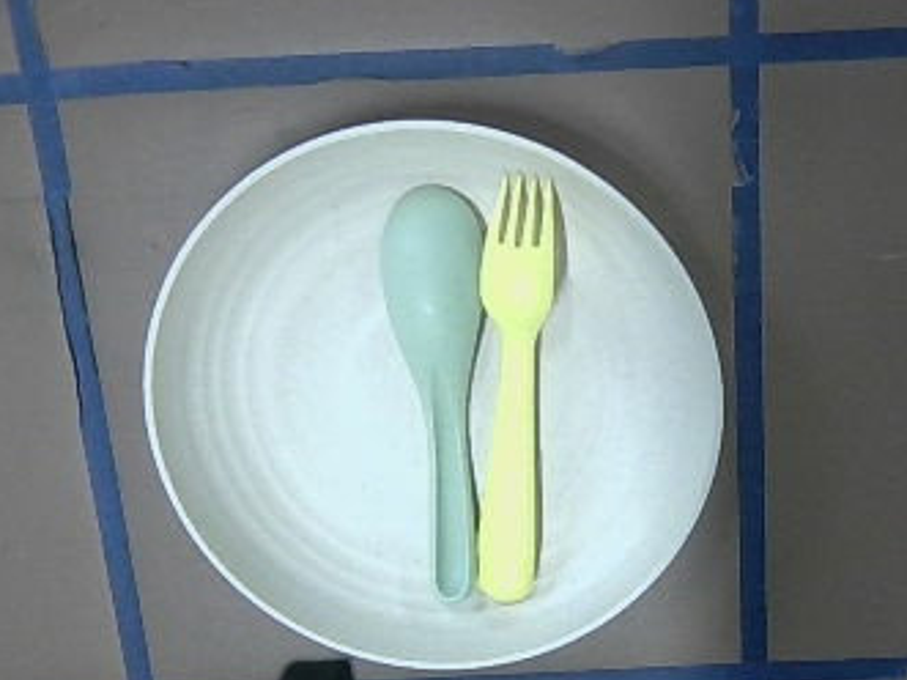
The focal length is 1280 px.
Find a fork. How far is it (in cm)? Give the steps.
Location: (519, 272)
Edges: (501, 601), (523, 177)
Span in pixels = √((523 - 501)² + (601 - 177)²) = 425 px
True span ≈ 15.5 cm
Depth = focal length · true span / span in pixels = 1280 · 15.5 / 425 = 46.7 cm
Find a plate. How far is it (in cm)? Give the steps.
Location: (280, 398)
Edges: (229, 192), (634, 597)
Span in pixels = √((634 - 229)² + (597 - 192)²) = 573 px
True span ≈ 20.0 cm
Depth = focal length · true span / span in pixels = 1280 · 20.0 / 573 = 44.7 cm
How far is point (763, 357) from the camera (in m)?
0.466
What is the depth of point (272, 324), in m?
0.458
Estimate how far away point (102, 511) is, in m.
0.479
